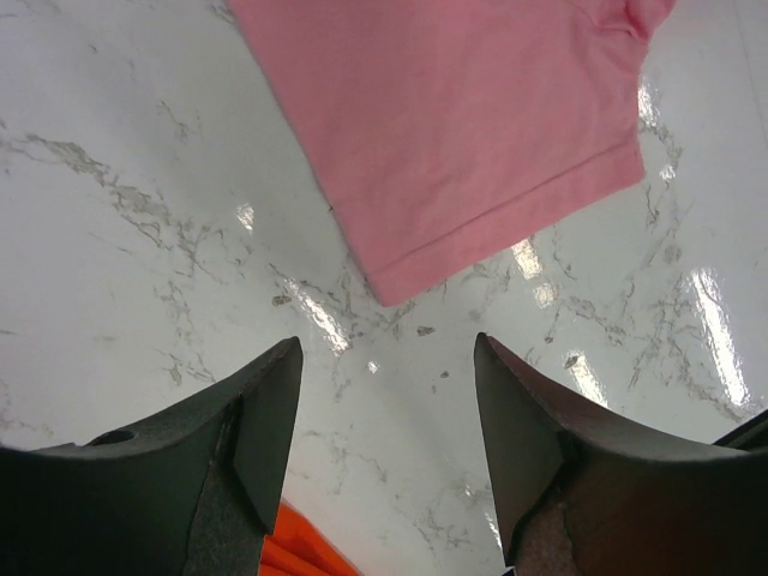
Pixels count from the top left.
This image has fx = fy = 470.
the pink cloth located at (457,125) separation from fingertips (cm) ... 14.8
